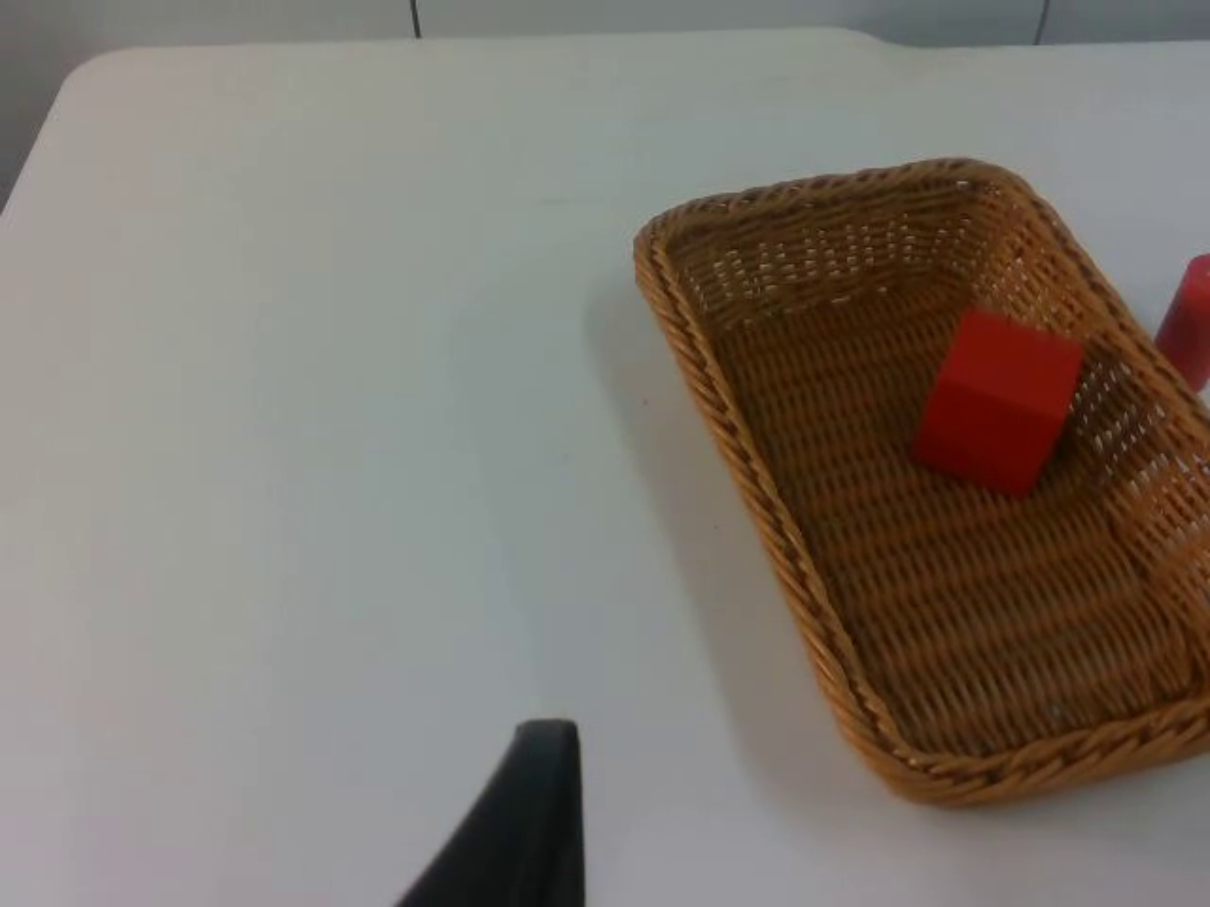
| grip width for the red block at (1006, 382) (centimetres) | 4.9 |
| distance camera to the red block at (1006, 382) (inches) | 18.0 |
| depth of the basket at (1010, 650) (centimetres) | 44.0 |
